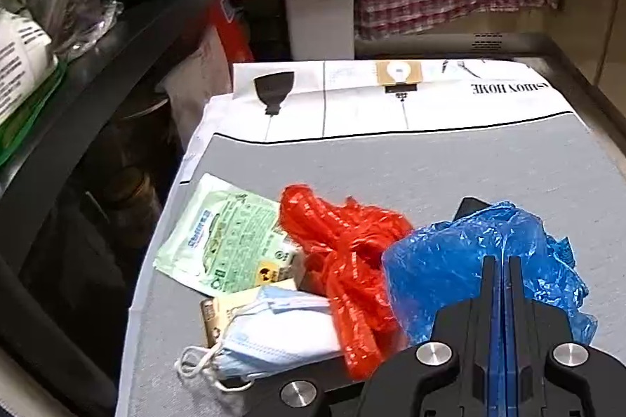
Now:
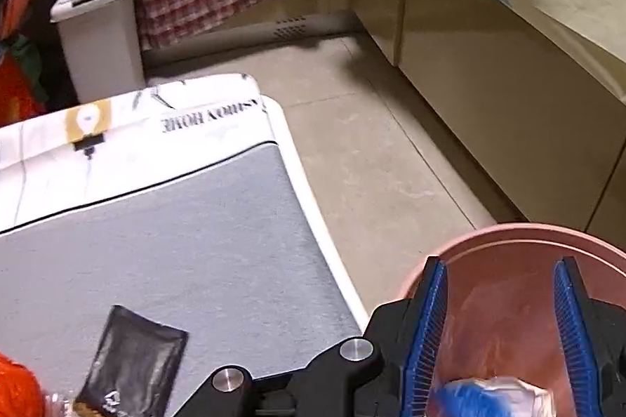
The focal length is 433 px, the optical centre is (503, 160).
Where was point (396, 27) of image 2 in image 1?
[600, 52]
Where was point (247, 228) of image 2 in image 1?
[571, 161]
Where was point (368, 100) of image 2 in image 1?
hidden
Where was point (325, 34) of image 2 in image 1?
[518, 52]
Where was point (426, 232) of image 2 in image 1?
hidden
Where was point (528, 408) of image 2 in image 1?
out of view
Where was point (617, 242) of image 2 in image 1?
out of view
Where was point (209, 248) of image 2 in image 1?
[543, 170]
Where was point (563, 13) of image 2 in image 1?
out of view
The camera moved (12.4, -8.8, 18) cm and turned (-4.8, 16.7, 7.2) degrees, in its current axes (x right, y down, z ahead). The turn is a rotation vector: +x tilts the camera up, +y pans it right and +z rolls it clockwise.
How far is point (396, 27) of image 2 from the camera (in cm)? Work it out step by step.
In image 1: (600, 52)
Lens distortion: too large to triangulate
Depth ≈ 89.1 cm
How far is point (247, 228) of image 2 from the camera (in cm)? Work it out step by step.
In image 1: (571, 161)
Lens distortion: too large to triangulate
Depth ≈ 27.6 cm
